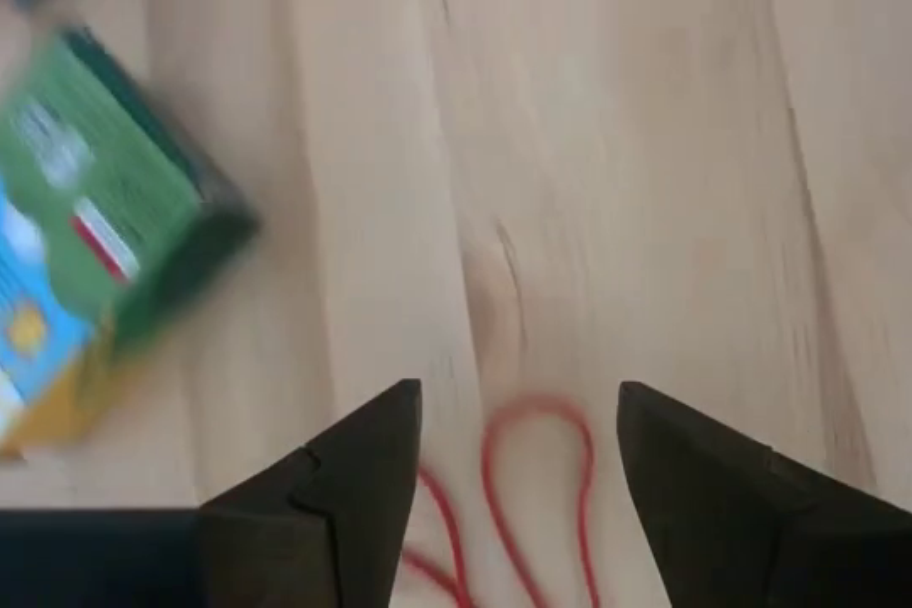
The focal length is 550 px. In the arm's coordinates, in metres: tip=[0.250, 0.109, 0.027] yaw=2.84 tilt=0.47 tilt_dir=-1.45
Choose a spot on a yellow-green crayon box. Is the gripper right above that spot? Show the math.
Yellow-green crayon box: pixel (98, 220)
Where the gripper would land: (546, 385)
Error right in the picture ≈ -0.116 m
Error up in the picture ≈ 0.044 m
Picture right, in the arm's axes = (cos(yaw), sin(yaw)) = (cos(2.84), sin(2.84)) = (-0.955, 0.297)
Picture up, in the arm's axes = (-sin(yaw), cos(yaw)) = (-0.297, -0.955)
Move = error right × picture right + error up × picture up = -0.116 × (-0.955, 0.297) + 0.044 × (-0.297, -0.955) = (0.098, -0.076) m
Target = tip + move = (0.250, 0.109) + (0.098, -0.076) = (0.348, 0.033) m
Length of the move = √(0.098² + (-0.076)²) = 0.124 m
Lined up (within 0.02 m)? 0.124 ≥ 0.02, so no
